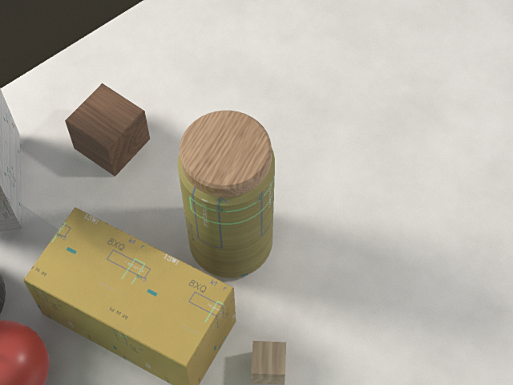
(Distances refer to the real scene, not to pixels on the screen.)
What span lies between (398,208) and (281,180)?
0.10m

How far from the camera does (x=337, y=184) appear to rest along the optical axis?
789 mm

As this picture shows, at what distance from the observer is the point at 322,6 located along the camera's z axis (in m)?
0.88

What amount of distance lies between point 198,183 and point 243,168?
0.103 feet

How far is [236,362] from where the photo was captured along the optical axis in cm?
71.6

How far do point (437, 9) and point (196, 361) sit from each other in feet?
1.36

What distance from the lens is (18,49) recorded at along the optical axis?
53.36 inches

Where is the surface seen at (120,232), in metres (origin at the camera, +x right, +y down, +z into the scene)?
(-0.099, 0.029, 0.689)

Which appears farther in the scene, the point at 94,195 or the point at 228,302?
the point at 94,195

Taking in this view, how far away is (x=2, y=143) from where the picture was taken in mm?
729

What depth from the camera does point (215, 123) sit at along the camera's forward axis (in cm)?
64.0

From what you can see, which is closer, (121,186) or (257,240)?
(257,240)

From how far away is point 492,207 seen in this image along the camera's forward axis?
778 millimetres

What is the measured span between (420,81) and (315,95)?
0.10 meters

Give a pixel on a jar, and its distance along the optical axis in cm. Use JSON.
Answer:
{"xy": [228, 192], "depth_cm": 62.3}

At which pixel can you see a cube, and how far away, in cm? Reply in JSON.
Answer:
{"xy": [268, 362], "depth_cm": 69.0}

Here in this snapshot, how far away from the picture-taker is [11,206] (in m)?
0.74

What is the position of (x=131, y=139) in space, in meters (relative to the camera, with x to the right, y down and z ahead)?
(-0.103, -0.044, 0.779)

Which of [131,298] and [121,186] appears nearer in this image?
[131,298]
